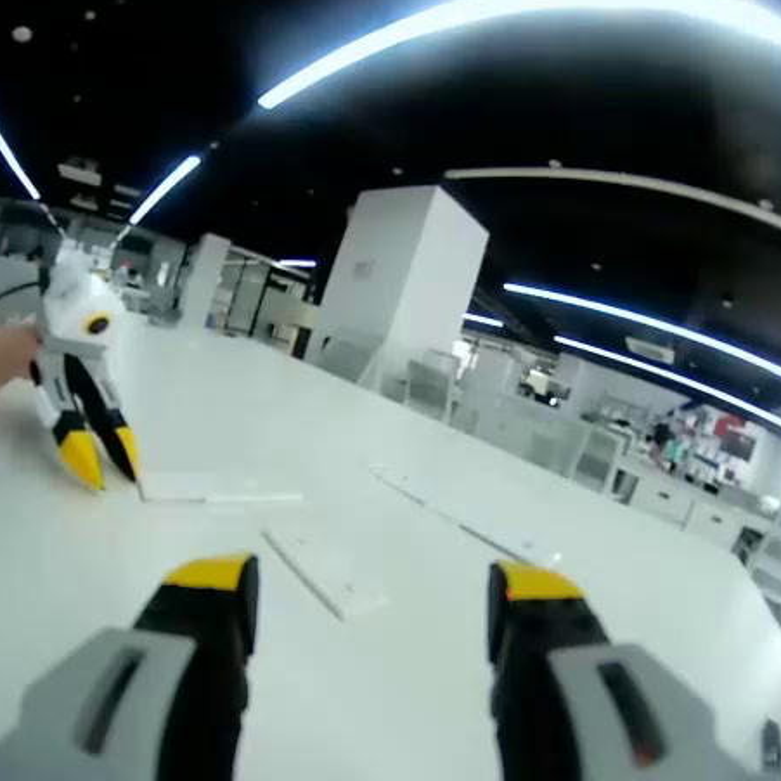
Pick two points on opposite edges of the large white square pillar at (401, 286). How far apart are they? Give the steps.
True size ≈ 126.9 cm
Endpoints: (334, 263), (465, 309)
Size in pixels = √((465 - 334)² + (309 - 263)²) = 139 px
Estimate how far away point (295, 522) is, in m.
0.30
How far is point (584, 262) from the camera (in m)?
3.20
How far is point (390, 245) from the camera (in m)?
2.87
